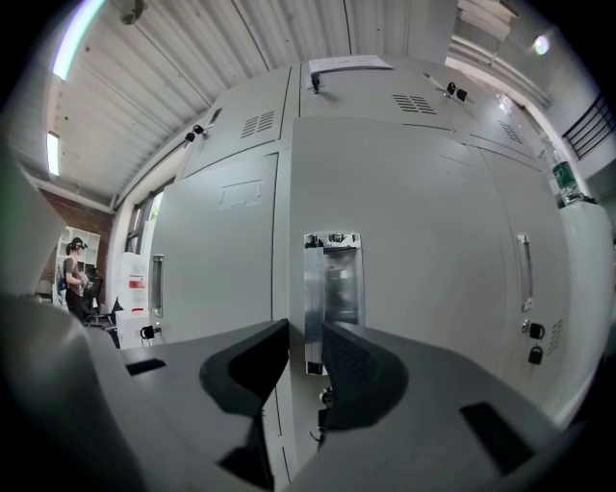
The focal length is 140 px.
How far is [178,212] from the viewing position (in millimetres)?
205

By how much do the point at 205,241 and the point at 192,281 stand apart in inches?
2.32

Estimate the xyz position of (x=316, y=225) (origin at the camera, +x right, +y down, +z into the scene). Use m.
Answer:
(0.008, -0.021, 0.129)

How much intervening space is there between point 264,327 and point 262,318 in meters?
0.06

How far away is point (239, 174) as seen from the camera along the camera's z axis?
7.60 inches

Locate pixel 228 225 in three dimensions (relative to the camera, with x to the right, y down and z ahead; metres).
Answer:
(-0.104, -0.031, 0.178)

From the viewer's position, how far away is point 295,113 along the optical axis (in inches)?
7.93

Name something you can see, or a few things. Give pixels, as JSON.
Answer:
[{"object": "handle", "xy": [331, 288]}]

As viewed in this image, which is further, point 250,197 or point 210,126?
point 210,126

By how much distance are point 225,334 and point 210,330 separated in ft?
0.42

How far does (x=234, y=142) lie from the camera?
22.3 cm

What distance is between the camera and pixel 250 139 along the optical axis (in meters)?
0.21

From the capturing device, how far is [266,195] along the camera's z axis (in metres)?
0.17

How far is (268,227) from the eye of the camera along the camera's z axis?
0.545ft

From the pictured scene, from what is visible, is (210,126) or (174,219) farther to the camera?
(210,126)

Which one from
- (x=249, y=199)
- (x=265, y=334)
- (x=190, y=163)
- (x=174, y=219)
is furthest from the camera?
(x=190, y=163)

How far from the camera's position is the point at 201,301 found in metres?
0.16

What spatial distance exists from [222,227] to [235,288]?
8.4cm
